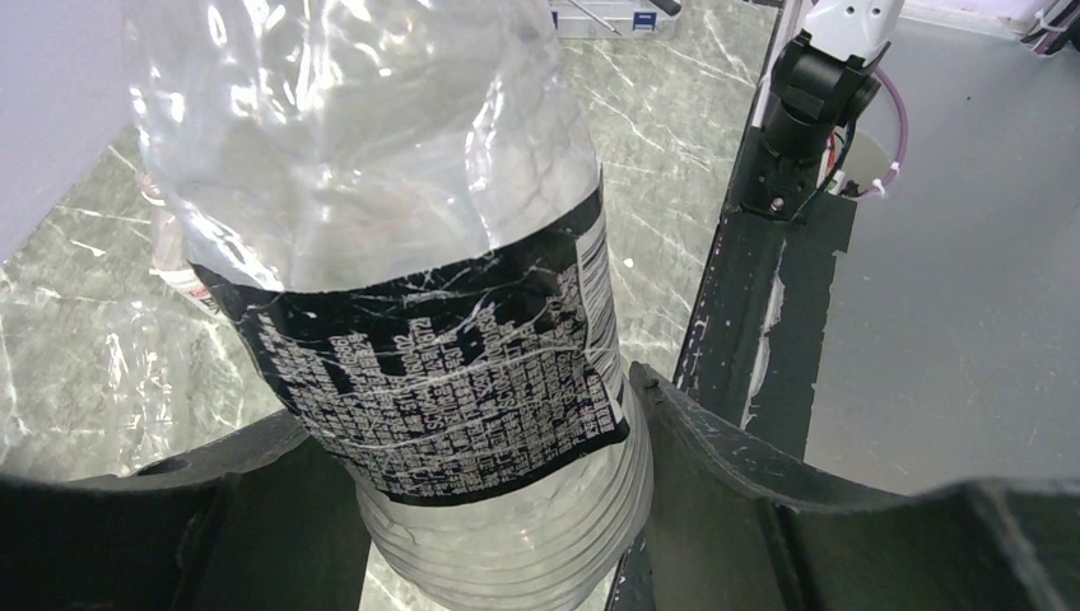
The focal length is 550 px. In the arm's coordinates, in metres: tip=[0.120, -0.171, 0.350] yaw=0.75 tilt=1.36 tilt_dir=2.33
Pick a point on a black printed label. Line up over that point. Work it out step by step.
Black printed label: at (447, 371)
Spot straight below the gripper: (516, 373)
Offset right in the picture ≈ -0.003 m
Offset up in the picture ≈ -0.025 m
Picture right, in the arm's axes = (cos(yaw), sin(yaw)) = (cos(0.75), sin(0.75)) = (0.732, 0.682)
Picture up, in the arm's axes = (-sin(yaw), cos(yaw)) = (-0.682, 0.732)
Move = offset right · picture right + offset up · picture up = -0.003 · (0.732, 0.682) + (-0.025) · (-0.682, 0.732) = (0.015, -0.020) m
Goal = tip + move = (0.120, -0.171) + (0.015, -0.020) = (0.135, -0.191) m
Distance to move = √(0.015² + (-0.020)²) = 0.025 m
Lined up to begin with (within 0.02 m)? 0.025 ≥ 0.02, so no
